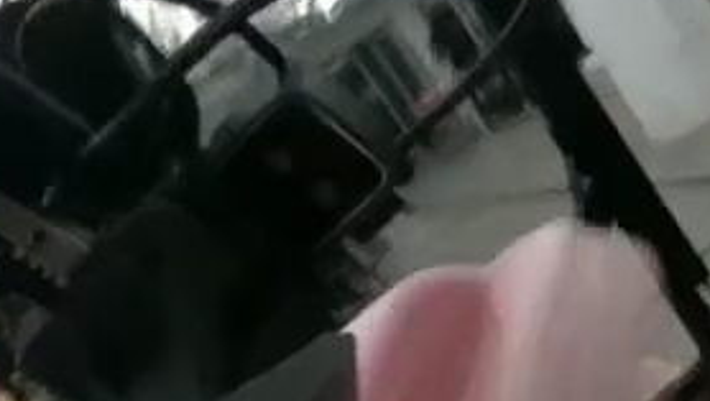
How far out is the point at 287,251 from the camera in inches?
10.25

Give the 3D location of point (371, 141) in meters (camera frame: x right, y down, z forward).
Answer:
(0.006, -0.018, 0.255)

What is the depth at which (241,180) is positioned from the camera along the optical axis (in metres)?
0.256

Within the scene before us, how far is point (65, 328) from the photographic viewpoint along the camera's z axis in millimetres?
217

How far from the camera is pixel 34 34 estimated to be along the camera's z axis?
0.880 ft

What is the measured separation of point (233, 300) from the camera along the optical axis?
22.9 cm

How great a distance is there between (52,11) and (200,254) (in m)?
0.102

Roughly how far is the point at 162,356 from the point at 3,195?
55 millimetres

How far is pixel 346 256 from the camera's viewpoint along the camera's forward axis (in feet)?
0.868

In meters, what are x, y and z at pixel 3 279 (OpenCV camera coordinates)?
(-0.088, 0.020, 0.222)

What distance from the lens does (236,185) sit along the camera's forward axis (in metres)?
0.256

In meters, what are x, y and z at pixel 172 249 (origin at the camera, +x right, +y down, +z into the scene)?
(-0.046, 0.013, 0.220)

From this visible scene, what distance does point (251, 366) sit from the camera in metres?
0.230

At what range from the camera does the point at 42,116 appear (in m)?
0.216
